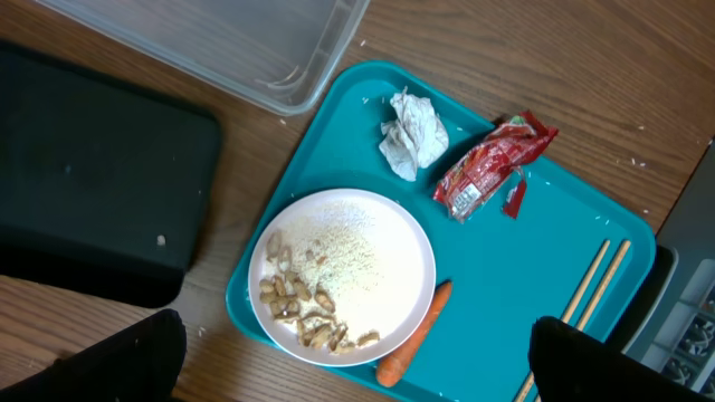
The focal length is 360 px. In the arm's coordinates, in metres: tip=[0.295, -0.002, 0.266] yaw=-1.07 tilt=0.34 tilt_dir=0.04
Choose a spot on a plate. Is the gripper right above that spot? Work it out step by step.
Plate: at (343, 208)
Going straight down, the gripper lands at: (316, 195)
Offset right in the image ≈ 0.027 m
Offset up in the image ≈ -0.014 m
Image right, in the arm's axes = (cos(yaw), sin(yaw)) = (cos(-1.07), sin(-1.07)) = (0.480, -0.877)
Image up, in the arm's axes = (-sin(yaw), cos(yaw)) = (0.877, 0.480)
Move = offset right × image right + offset up × image up = 0.027 × (0.480, -0.877) + (-0.014) × (0.877, 0.480) = (0.001, -0.030) m
Goal = tip + move = (0.295, -0.002) + (0.001, -0.030) = (0.296, -0.032) m
Length of the move = √(0.001² + (-0.030)²) = 0.030 m
Lined up (within 0.02 m)? 0.030 ≥ 0.02, so no
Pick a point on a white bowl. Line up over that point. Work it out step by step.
White bowl: at (403, 230)
Going straight down, the gripper lands at: (316, 195)
Offset right in the image ≈ 0.088 m
Offset up in the image ≈ -0.037 m
Image right, in the arm's axes = (cos(yaw), sin(yaw)) = (cos(-1.07), sin(-1.07)) = (0.480, -0.877)
Image up, in the arm's axes = (-sin(yaw), cos(yaw)) = (0.877, 0.480)
Move = offset right × image right + offset up × image up = 0.088 × (0.480, -0.877) + (-0.037) × (0.877, 0.480) = (0.010, -0.095) m
Goal = tip + move = (0.295, -0.002) + (0.010, -0.095) = (0.305, -0.097) m
Length of the move = √(0.010² + (-0.095)²) = 0.096 m
Lined up before the move (within 0.02 m)? 0.096 ≥ 0.02, so no
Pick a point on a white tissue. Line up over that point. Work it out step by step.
White tissue: at (416, 143)
Going straight down, the gripper lands at: (316, 195)
Offset right in the image ≈ 0.089 m
Offset up in the image ≈ 0.050 m
Image right, in the arm's axes = (cos(yaw), sin(yaw)) = (cos(-1.07), sin(-1.07)) = (0.480, -0.877)
Image up, in the arm's axes = (-sin(yaw), cos(yaw)) = (0.877, 0.480)
Move = offset right × image right + offset up × image up = 0.089 × (0.480, -0.877) + 0.050 × (0.877, 0.480) = (0.087, -0.054) m
Goal = tip + move = (0.295, -0.002) + (0.087, -0.054) = (0.382, -0.056) m
Length of the move = √(0.087² + (-0.054)²) = 0.102 m
Lined up before the move (within 0.02 m)? 0.102 ≥ 0.02, so no
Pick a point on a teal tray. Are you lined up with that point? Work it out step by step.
Teal tray: at (515, 262)
Going straight down, the gripper lands at: (316, 195)
Offset right in the image ≈ 0.219 m
Offset up in the image ≈ -0.080 m
Image right, in the arm's axes = (cos(yaw), sin(yaw)) = (cos(-1.07), sin(-1.07)) = (0.480, -0.877)
Image up, in the arm's axes = (-sin(yaw), cos(yaw)) = (0.877, 0.480)
Move = offset right × image right + offset up × image up = 0.219 × (0.480, -0.877) + (-0.080) × (0.877, 0.480) = (0.035, -0.230) m
Goal = tip + move = (0.295, -0.002) + (0.035, -0.230) = (0.330, -0.232) m
Length of the move = √(0.035² + (-0.230)²) = 0.233 m
Lined up (within 0.02 m)? 0.233 ≥ 0.02, so no
